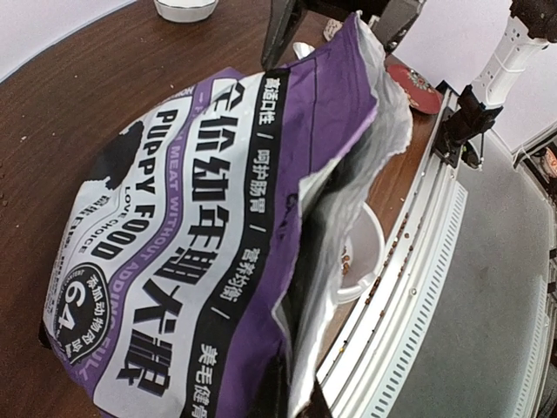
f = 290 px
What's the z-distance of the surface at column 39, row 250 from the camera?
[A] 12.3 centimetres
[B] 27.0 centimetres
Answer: B
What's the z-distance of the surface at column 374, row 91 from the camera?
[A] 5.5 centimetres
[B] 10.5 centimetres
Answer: B
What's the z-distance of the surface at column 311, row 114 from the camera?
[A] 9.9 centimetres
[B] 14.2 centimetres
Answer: B
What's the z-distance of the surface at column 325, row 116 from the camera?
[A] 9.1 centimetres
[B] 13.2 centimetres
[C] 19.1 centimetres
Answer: B
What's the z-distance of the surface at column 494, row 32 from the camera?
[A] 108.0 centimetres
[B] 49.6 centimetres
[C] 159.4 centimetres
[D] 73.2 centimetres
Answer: B
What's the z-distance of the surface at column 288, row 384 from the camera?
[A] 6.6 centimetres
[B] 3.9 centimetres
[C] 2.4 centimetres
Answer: A
